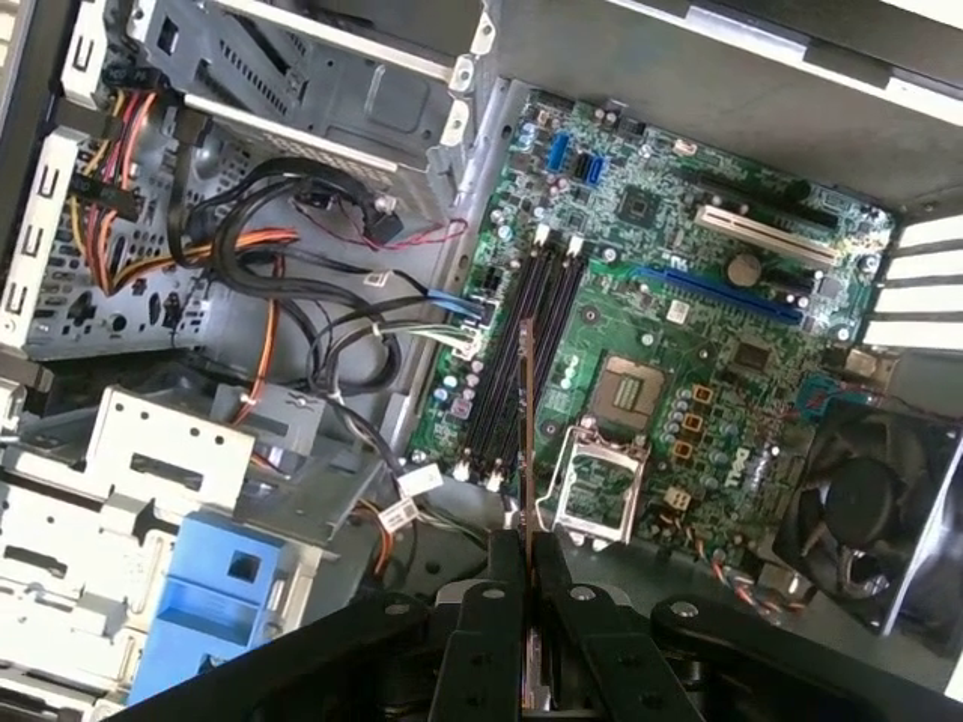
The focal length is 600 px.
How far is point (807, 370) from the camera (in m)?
0.375
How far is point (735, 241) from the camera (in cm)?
36.5
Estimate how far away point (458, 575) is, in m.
0.393
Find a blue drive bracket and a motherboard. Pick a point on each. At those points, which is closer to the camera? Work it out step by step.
Blue drive bracket: at (215, 612), depth ≈ 23.2 cm
Motherboard: at (689, 279), depth ≈ 35.8 cm
Comparison: 23.2 < 35.8
Closer to the camera: blue drive bracket
